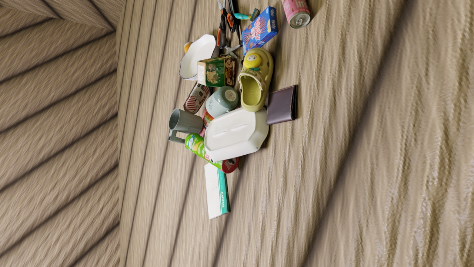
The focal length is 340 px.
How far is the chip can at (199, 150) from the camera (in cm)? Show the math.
Edge pixels: (185, 138), (236, 168)
Real size parallel to the image plane ≈ 20.5 cm
Apparent size = √((236 - 185)² + (168 - 138)²) = 59 px
Distance = focal length · real size / apparent size = 340 · 20.5 / 59 = 118.1 cm
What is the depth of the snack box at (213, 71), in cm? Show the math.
Edge pixels: (197, 71), (234, 71)
Real size parallel to the image plane ≈ 13.1 cm
Apparent size = 234 - 197 = 37 px
Distance = focal length · real size / apparent size = 340 · 13.1 / 37 = 120.4 cm
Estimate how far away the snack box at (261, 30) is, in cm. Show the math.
Edge pixels: (243, 49), (276, 16)
Real size parallel to the image plane ≈ 14.4 cm
Apparent size = √((276 - 243)² + (49 - 16)²) = 47 px
Distance = focal length · real size / apparent size = 340 · 14.4 / 47 = 104.2 cm
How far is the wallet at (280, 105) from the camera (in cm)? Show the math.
Edge pixels: (297, 85), (267, 124)
Real size parallel to the image plane ≈ 13.4 cm
Apparent size = √((297 - 267)² + (124 - 85)²) = 49 px
Distance = focal length · real size / apparent size = 340 · 13.4 / 49 = 93.0 cm
